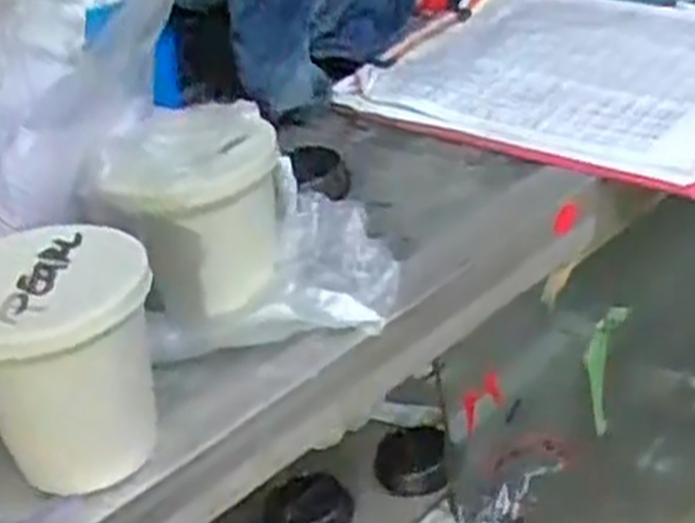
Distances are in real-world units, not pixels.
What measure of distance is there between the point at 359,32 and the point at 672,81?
23.4 cm

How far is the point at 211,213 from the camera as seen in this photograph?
1.600 ft

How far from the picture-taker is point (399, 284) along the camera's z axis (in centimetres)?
55.2

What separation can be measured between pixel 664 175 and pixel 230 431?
307mm

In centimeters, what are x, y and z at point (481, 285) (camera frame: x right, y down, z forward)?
(7.9, 1.4, 58.2)

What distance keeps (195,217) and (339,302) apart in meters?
0.086

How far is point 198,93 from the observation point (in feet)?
2.659

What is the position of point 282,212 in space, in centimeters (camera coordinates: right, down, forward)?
(-3.6, -2.7, 56.8)

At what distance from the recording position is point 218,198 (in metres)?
0.481

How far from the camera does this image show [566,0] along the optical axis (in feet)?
2.719

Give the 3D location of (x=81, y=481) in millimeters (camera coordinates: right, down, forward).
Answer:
(-120, 99, 452)

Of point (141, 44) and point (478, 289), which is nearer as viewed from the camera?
point (141, 44)

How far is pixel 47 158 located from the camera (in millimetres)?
478

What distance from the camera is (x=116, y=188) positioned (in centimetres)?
48.5

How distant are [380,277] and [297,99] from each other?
0.236 metres

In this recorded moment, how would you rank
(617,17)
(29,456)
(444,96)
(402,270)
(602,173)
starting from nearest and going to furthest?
(29,456) → (402,270) → (602,173) → (444,96) → (617,17)

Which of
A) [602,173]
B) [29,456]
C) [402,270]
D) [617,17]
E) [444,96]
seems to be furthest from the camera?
[617,17]

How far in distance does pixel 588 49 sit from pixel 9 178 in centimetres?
45.8

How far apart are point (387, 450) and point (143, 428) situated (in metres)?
0.296

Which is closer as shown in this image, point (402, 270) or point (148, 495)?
point (148, 495)

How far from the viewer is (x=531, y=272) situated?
60.9 cm

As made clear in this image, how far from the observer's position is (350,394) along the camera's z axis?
0.533m
